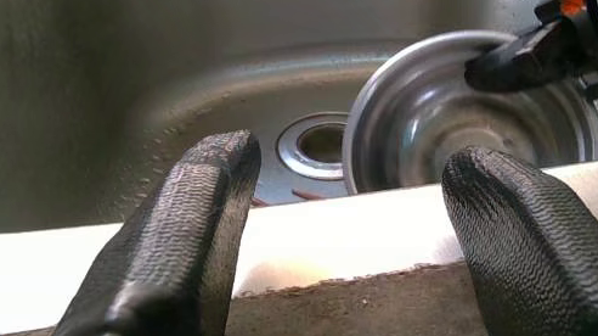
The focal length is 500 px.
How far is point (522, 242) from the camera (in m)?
0.072
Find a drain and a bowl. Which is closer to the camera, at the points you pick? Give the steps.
Drain: at (311, 143), depth ≈ 49.8 cm
Bowl: at (417, 112), depth ≈ 27.8 cm
Compare the depths: 27.8 < 49.8
Closer: bowl
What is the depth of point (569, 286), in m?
0.061
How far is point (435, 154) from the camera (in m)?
0.275
